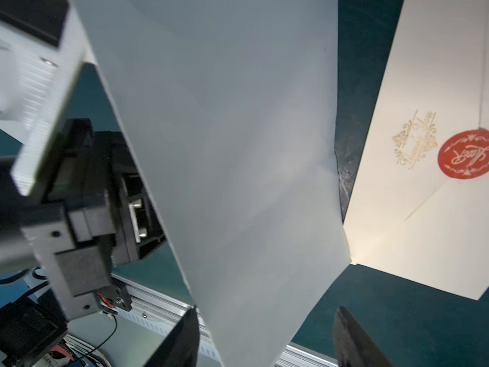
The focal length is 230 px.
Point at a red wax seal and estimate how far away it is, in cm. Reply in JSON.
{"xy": [470, 154], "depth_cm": 14.1}
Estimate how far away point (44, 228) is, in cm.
8.7
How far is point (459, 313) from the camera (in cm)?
19.6
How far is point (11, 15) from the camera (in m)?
0.084
